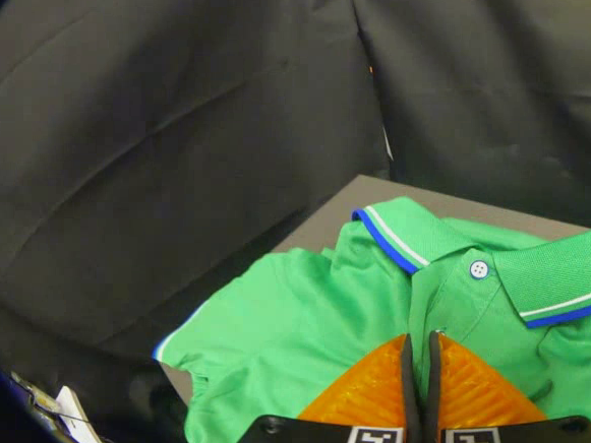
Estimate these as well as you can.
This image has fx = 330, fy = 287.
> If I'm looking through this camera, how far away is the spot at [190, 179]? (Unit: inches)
26.4 in, roughly.
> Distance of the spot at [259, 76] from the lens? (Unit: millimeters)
Maybe 638 mm.
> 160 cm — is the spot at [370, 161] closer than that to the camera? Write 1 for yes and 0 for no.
1
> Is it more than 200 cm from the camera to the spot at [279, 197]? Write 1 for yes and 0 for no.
0
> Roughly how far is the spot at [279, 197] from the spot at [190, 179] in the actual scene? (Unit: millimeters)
roughly 210 mm
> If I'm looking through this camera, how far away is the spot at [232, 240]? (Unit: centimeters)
The spot at [232, 240] sits about 75.8 cm away.
